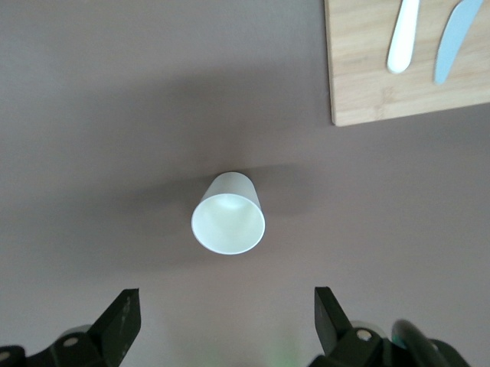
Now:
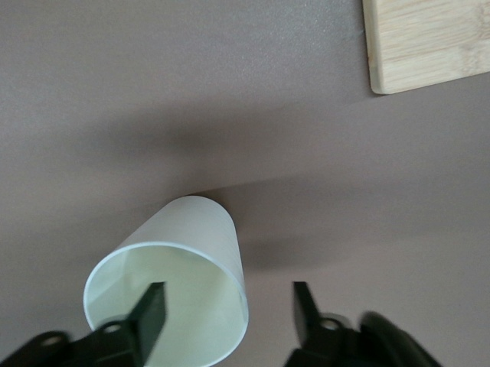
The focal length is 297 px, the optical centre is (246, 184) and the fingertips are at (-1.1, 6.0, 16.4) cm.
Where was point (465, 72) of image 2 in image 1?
[377, 118]
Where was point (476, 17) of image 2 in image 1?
[381, 93]
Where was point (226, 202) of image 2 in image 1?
[250, 176]
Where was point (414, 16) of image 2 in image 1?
[352, 91]
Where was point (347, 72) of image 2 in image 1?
[318, 108]
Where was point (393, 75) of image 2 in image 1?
[342, 117]
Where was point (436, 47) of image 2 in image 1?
[362, 106]
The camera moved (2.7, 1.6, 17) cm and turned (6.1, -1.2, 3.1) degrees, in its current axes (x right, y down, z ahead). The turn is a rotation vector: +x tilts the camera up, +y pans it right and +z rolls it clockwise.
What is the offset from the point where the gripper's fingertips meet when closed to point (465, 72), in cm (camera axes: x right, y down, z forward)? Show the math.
Same point in image 1: (377, 118)
Lens distortion: small
Corrected for the turn = (377, 118) rotated by (-6.1, 1.2, -3.1) degrees = (379, 143)
Parallax in x = 379 - 465 = -86 px
Pixels from centre = 379 - 246 = 133 px
Depth = (focal length * move right - pixels from centre * move ahead) / parallax = (297 * 2.7 - 133 * 17) / (-86) = (801.9 - 2261) / (-86) = -1459.1 / (-86) = 17.0 cm
Right of the camera ~ 12.7 cm
Down from the camera ~ -6.5 cm
Offset = (right, down, depth) - fingertips = (12.7, -6.5, 17.0) - (-1.1, 6.0, 16.4) = (13.8, -12.5, 0.6) cm
Would the fingertips close on that exact spot? no
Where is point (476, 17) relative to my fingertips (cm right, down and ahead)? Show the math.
Same point in image 1: (381, 93)
Lens distortion: small
Corrected for the turn = (381, 93) rotated by (-6.1, 1.2, -3.1) degrees = (381, 119)
Parallax in y = 119 - 17 = 102 px
Pixels from centre = 119 - 184 = -65 px
Depth = (focal length * move down - pixels from centre * move ahead) / parallax = (297 * 1.6 - (-65) * 17) / 102 = (475.2 - (-1105)) / 102 = 1580.2 / 102 = 15.5 cm
Right of the camera = (x - centre x) * depth / focal length = (476 - 246) * 15.5 / 297 = 12.0 cm
Down from the camera = (y - centre y) * depth / focal length = (17 - 184) * 15.5 / 297 = -8.7 cm
Offset = (right, down, depth) - fingertips = (12.0, -8.7, 15.5) - (-1.1, 6.0, 16.4) = (13.1, -14.7, -0.9) cm
Would the fingertips close on that exact spot? no
